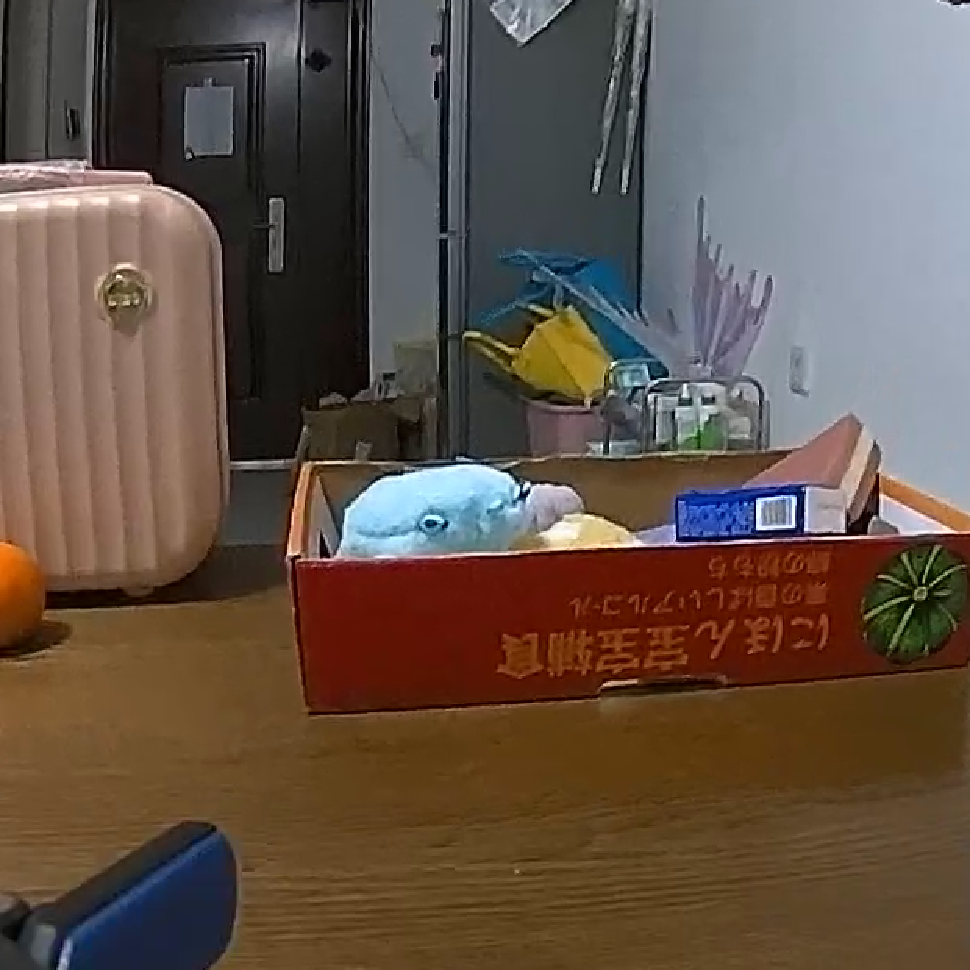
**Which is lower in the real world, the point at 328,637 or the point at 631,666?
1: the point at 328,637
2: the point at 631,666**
2

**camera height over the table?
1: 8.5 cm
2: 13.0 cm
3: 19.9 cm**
3

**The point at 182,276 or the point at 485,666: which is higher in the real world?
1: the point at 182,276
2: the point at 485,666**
1

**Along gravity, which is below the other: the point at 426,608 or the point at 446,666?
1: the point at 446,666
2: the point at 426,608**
1

